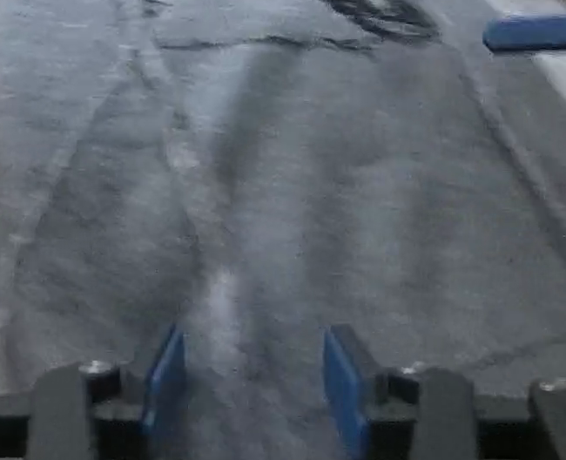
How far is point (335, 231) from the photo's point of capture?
0.742ft

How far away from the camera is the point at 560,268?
10.25 inches

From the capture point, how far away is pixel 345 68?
29.3 cm

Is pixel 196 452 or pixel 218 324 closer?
pixel 196 452

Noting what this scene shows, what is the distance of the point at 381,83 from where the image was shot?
296 millimetres

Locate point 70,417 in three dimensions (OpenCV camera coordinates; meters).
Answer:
(-0.029, 0.027, 0.085)

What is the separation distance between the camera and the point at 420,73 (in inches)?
12.40

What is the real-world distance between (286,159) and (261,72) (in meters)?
0.050

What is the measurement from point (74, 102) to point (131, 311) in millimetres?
87

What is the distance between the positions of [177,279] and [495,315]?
0.117 metres

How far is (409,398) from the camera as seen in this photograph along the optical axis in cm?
10.5

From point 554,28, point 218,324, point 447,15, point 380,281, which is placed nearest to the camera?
point 218,324

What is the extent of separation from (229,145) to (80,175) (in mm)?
57

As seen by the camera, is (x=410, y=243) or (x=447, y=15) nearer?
(x=410, y=243)

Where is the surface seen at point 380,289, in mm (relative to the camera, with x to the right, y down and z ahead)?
(33, 20, 217)

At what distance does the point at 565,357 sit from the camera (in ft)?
0.747

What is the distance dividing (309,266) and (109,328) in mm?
71

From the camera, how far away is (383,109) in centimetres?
28.4

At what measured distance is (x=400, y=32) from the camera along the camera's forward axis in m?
0.333

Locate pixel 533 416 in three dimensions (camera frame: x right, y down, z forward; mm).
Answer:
(38, 28, 91)

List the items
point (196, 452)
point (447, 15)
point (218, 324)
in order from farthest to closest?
point (447, 15) > point (218, 324) > point (196, 452)

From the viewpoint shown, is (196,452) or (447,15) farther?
(447,15)

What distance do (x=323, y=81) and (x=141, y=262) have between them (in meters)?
0.133
